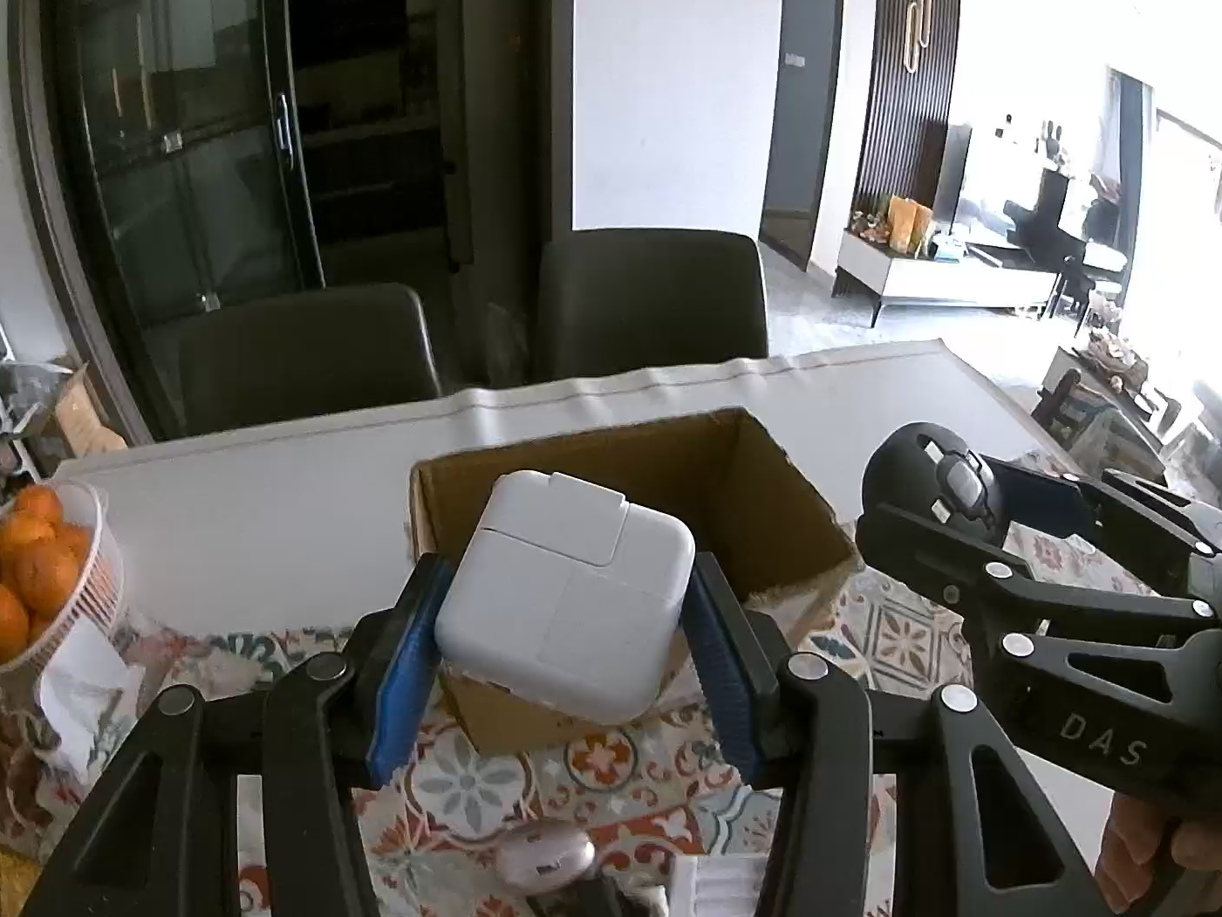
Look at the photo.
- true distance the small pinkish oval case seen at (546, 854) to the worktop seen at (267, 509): 42.4 cm
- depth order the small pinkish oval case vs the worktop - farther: the worktop
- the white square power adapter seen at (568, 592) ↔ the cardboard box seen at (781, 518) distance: 28.7 cm
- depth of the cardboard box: 34.0 cm
